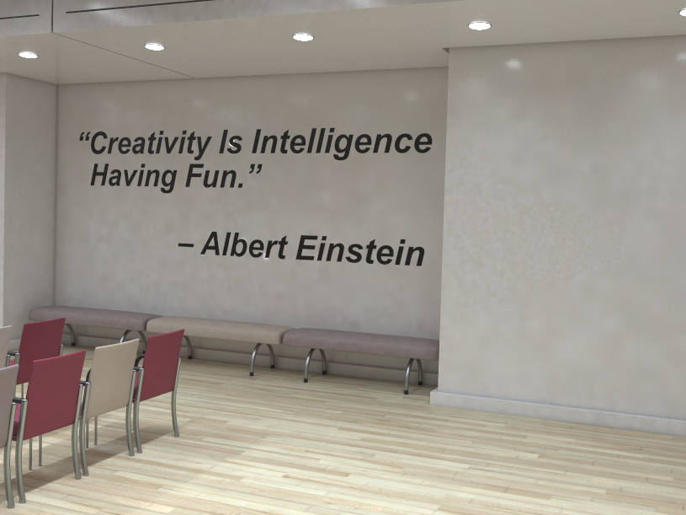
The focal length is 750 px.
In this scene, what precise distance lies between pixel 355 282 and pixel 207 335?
183 cm

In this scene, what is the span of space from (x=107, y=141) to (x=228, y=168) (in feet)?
6.23

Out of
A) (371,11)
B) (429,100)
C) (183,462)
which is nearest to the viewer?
(183,462)

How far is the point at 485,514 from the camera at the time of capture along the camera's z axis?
466cm

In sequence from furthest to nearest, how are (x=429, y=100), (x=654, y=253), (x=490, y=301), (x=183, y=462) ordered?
(x=429, y=100) > (x=490, y=301) > (x=654, y=253) > (x=183, y=462)

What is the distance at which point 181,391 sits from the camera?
775cm

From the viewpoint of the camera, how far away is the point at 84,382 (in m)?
5.22

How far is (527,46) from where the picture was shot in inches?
273

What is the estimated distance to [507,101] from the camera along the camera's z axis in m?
7.02

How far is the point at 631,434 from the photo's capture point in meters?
6.48

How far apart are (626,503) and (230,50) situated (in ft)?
18.2

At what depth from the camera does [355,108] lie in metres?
8.56

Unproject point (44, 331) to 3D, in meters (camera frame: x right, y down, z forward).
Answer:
(-2.50, 0.62, 6.38)

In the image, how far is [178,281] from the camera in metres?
9.62

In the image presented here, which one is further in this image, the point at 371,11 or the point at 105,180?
the point at 105,180

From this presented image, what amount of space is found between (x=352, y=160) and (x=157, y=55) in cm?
240

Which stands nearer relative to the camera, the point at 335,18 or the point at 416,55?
the point at 335,18

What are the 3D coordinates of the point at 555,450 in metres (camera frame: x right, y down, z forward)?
(1.72, 1.56, 5.99)

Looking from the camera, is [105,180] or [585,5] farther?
[105,180]

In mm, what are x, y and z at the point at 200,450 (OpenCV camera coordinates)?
(-1095, 1486, 5844)

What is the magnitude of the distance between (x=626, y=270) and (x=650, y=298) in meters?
0.32

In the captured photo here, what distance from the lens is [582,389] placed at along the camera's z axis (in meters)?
6.84

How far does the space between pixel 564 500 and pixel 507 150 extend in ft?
11.1
